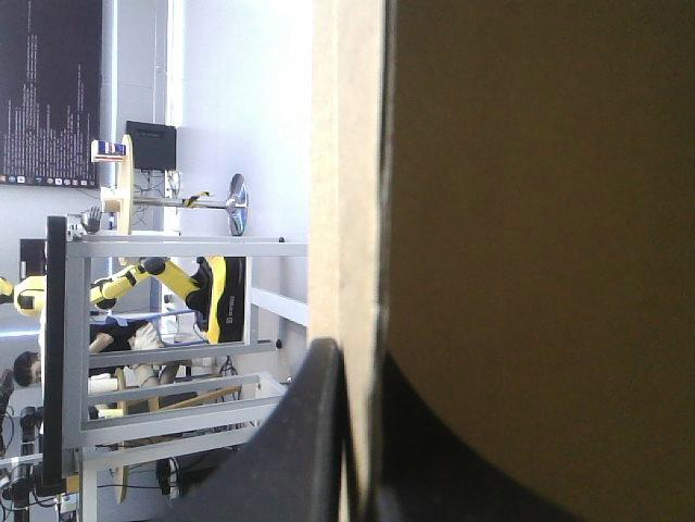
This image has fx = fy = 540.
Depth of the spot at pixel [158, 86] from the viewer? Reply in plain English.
The camera is separated from the spot at pixel [158, 86] by 529 cm.
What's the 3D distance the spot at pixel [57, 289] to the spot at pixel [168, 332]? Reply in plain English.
Measured in 3D, the distance from the spot at pixel [57, 289] to the spot at pixel [168, 332] is 271 cm.
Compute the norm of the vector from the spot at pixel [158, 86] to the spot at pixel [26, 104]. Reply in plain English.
Between the spot at pixel [158, 86] and the spot at pixel [26, 104], the distance is 114 cm.
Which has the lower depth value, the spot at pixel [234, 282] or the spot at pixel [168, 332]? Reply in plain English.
Depth-wise, of the spot at pixel [234, 282] and the spot at pixel [168, 332], the nearer is the spot at pixel [234, 282].
